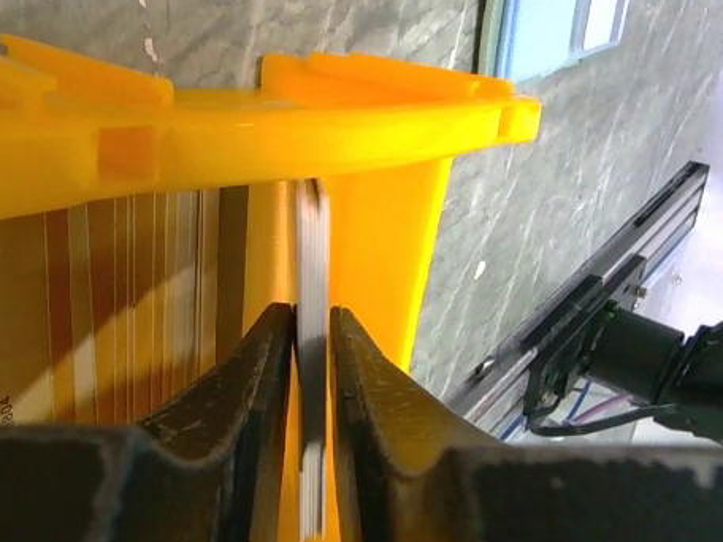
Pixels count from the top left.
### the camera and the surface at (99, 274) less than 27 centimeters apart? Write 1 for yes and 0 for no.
1

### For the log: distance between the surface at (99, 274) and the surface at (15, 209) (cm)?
I get 8.3 centimeters.

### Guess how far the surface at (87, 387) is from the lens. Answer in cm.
Roughly 14.7 centimeters.

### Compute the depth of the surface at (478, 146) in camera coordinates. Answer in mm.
It's 127 millimeters away.

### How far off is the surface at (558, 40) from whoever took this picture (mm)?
Looks like 295 millimeters.

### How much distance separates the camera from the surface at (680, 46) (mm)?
The camera is 476 millimeters from the surface at (680, 46).

